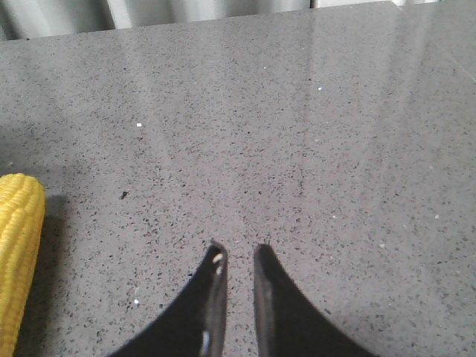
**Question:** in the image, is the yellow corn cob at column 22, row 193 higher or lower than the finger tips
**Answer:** Higher.

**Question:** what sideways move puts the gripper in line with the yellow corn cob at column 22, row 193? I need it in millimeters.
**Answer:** Left 148 mm.

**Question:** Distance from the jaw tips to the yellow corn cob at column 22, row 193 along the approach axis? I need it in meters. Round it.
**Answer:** ~0.13 m.

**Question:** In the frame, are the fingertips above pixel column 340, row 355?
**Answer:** Yes.

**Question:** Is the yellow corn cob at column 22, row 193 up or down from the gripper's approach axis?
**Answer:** Down.

